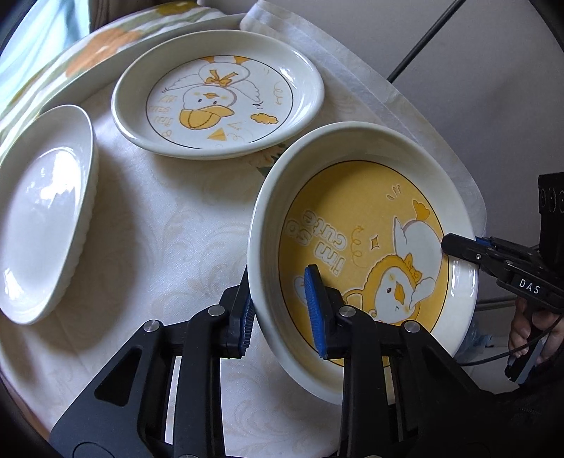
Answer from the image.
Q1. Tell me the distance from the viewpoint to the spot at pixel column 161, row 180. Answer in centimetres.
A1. ~12.9 centimetres

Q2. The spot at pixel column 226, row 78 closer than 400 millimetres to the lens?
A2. Yes

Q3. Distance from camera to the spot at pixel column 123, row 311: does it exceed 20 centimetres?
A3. No

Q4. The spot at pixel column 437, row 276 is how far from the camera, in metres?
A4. ~0.136 metres

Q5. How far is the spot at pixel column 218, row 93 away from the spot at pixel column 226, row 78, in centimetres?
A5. ~2.4 centimetres

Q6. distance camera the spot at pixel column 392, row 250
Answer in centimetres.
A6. ~13.5 centimetres

